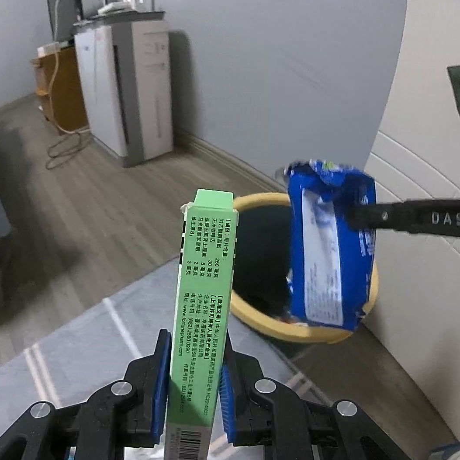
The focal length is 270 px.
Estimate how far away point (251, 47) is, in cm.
54.3
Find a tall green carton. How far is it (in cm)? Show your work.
Location: (202, 296)
Opposite edges: (171, 338), (225, 343)
Apparent size = sqrt((225 - 171)**2 + (343 - 338)**2) = 54 px
Real size ~ 1.8 cm
Distance = focal length * real size / apparent size = 270 * 1.8 / 54 = 9.0 cm
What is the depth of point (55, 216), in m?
0.803
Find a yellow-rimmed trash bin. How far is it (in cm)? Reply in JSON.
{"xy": [256, 202], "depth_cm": 41.7}
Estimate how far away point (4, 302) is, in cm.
59.4
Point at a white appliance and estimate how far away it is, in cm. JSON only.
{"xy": [133, 95], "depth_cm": 76.7}
